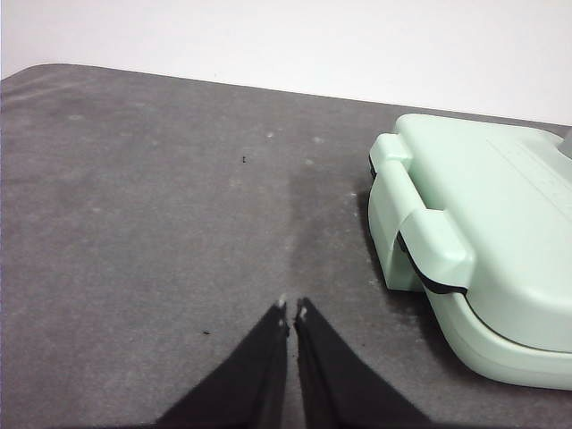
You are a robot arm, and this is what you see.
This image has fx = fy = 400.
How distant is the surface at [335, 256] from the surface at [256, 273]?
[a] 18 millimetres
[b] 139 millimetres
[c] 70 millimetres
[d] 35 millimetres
c
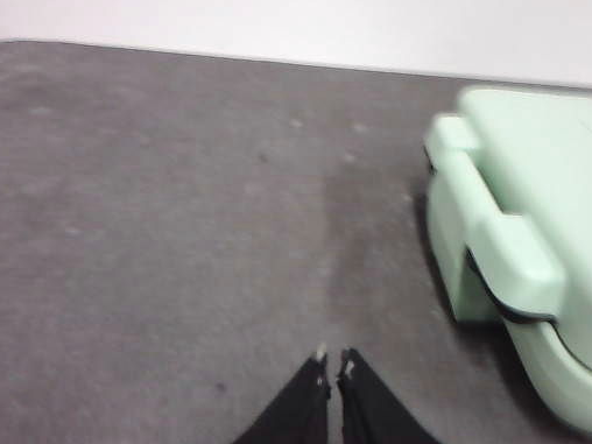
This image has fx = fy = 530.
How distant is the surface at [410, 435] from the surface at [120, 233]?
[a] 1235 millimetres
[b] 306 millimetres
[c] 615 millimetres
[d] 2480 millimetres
b
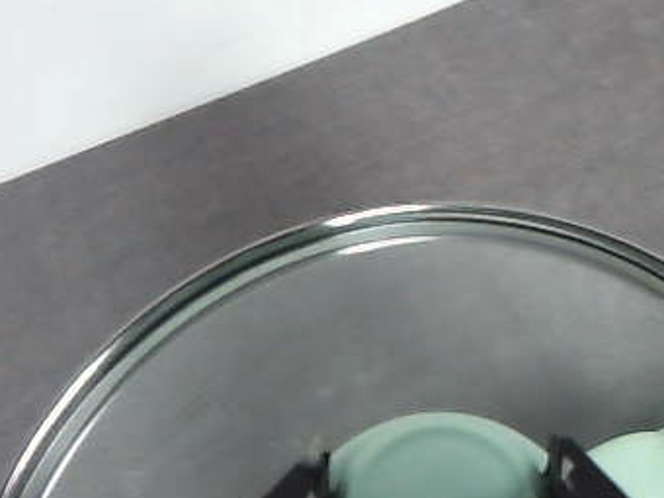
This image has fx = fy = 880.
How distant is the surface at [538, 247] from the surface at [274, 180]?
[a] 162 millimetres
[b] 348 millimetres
b
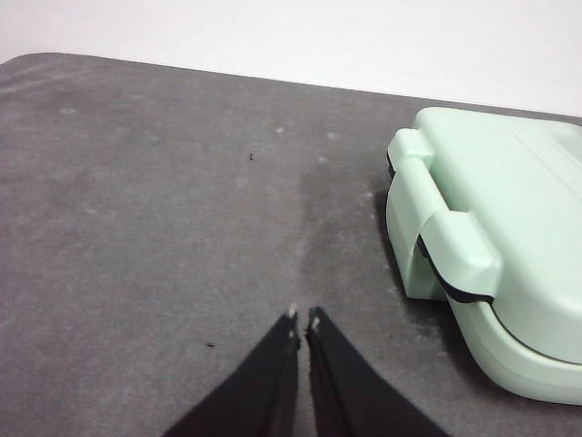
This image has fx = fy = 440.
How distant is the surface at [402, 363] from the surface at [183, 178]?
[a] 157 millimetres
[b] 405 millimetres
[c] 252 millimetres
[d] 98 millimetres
c
